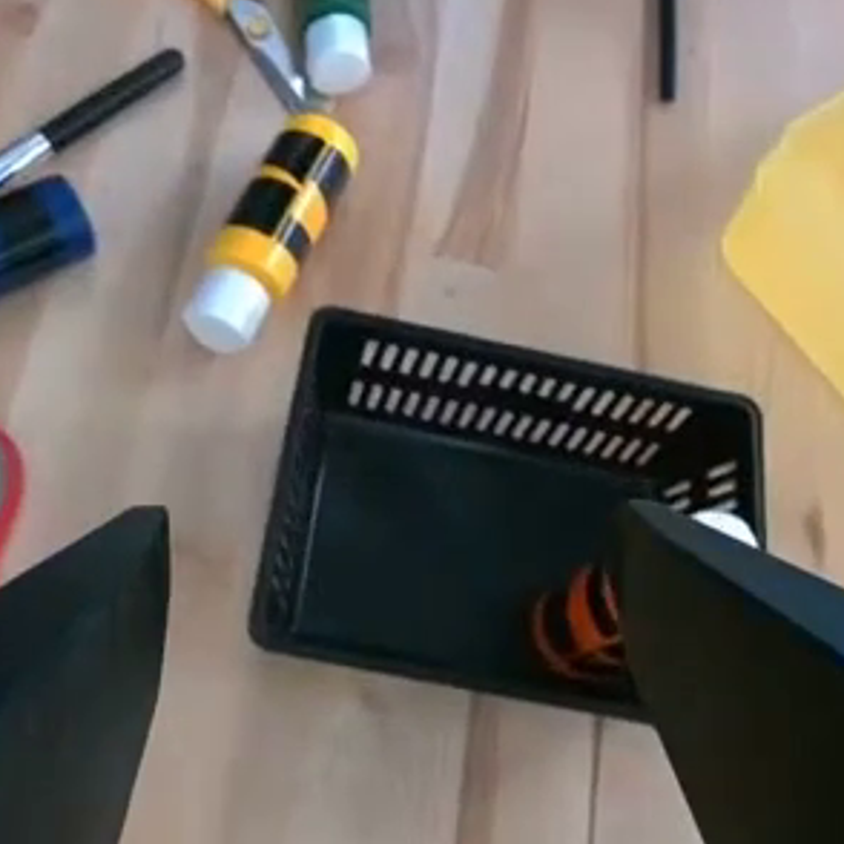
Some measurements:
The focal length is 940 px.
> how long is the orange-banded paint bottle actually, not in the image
about 10.0 cm
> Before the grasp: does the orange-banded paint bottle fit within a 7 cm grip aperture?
yes
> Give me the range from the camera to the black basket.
about 34.8 cm
